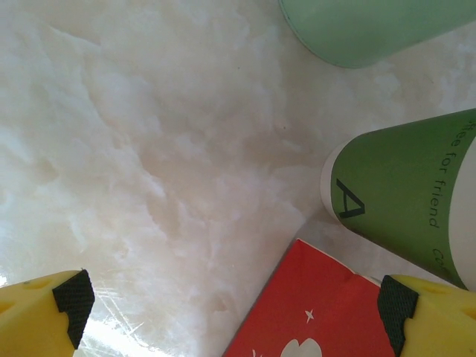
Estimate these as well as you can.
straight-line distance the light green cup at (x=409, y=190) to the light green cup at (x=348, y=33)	90 millimeters
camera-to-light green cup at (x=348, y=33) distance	154 millimeters
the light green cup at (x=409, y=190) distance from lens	119 millimeters
